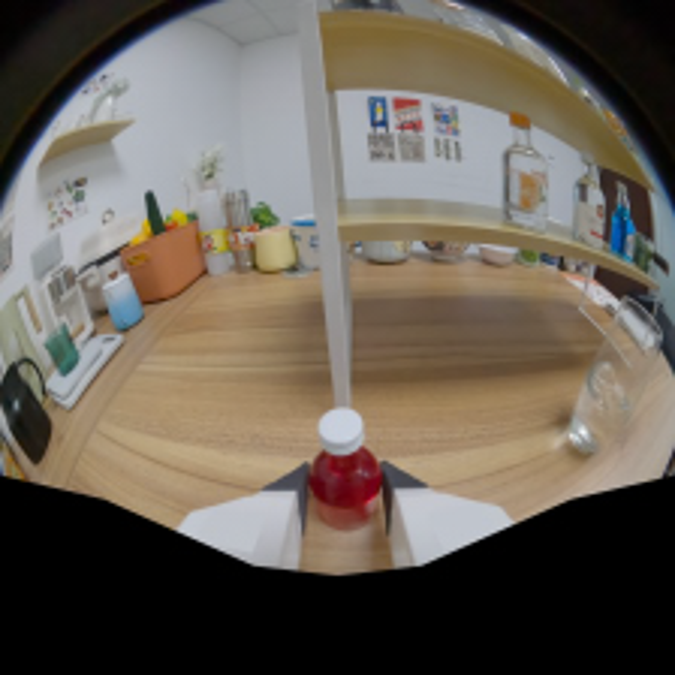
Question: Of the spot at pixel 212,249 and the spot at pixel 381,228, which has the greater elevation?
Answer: the spot at pixel 381,228

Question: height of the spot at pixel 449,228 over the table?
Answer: ~16 cm

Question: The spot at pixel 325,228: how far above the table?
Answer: ~16 cm

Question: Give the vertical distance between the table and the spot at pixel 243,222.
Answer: ~12 cm

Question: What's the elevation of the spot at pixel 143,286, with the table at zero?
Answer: ~5 cm

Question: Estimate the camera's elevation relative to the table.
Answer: ~18 cm

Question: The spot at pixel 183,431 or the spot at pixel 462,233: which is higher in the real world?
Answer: the spot at pixel 462,233

